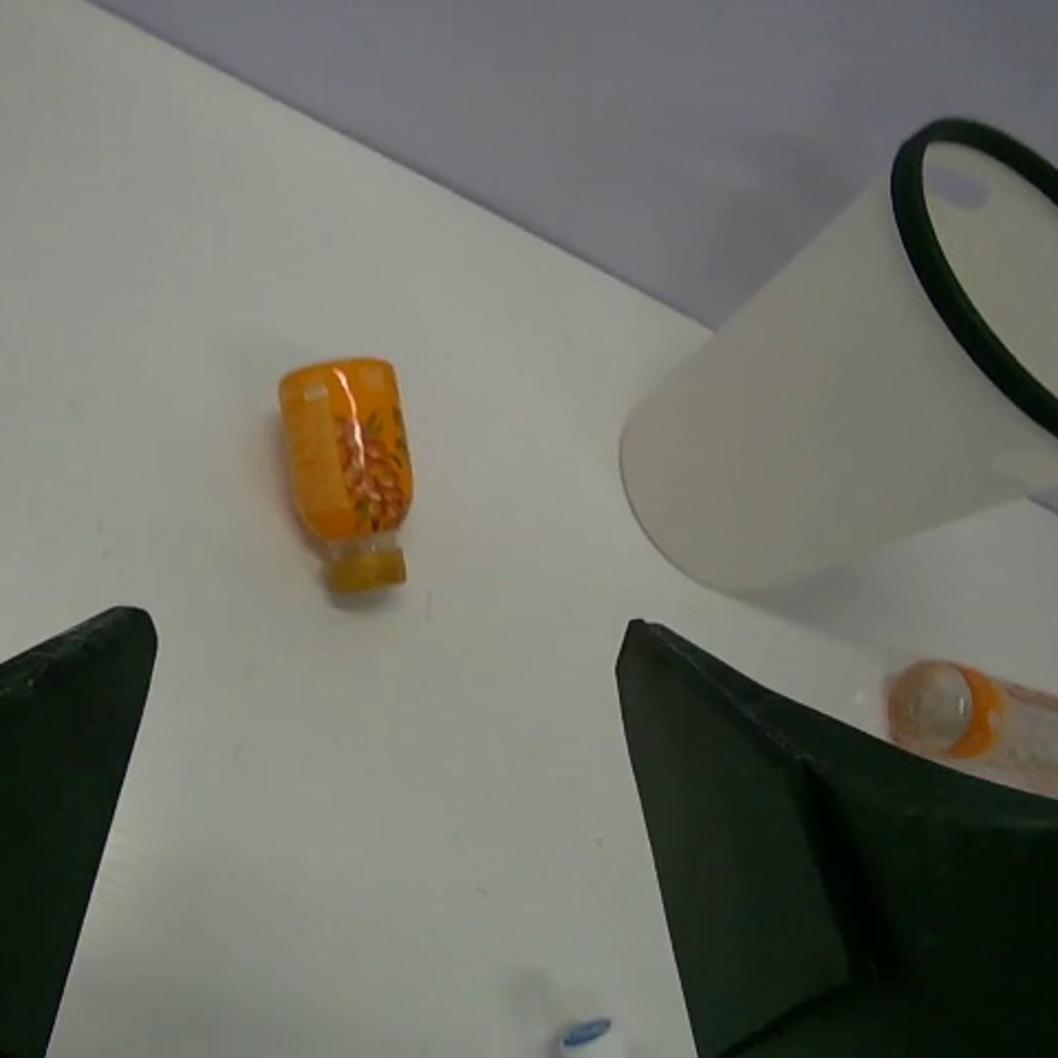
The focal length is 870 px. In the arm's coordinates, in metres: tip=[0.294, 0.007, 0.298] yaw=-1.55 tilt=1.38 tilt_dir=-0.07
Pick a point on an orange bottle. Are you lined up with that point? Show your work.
Orange bottle: pixel (344, 430)
Where the gripper would land, going straight down: (133, 840)
Gap right in the image: about 0.063 m
Gap up in the image: about 0.188 m
Image right, in the arm's axes = (cos(yaw), sin(yaw)) = (cos(-1.55), sin(-1.55)) = (0.021, -1.000)
Image up, in the arm's axes = (-sin(yaw), cos(yaw)) = (1.000, 0.021)
Move = gap right * image right + gap up * image up = 0.063 * (0.021, -1.000) + 0.188 * (1.000, 0.021) = (0.189, -0.059) m
Goal = tip + move = (0.294, 0.007) + (0.189, -0.059) = (0.483, -0.052) m
Length of the move = sqrt(0.189^2 + (-0.059)^2) = 0.198 m
Lined up (within 0.02 m)? 0.198 >= 0.02, so no
